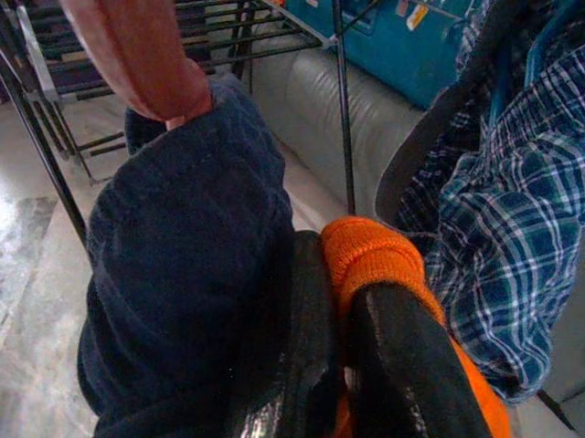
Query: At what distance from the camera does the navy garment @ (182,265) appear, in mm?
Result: 70
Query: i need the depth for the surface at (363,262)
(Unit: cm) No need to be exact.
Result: 7
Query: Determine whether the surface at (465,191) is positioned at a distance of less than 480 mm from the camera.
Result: yes
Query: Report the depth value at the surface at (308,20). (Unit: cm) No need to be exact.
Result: 85
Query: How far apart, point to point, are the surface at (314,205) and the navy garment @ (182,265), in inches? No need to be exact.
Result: 38
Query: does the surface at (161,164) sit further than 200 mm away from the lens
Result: no
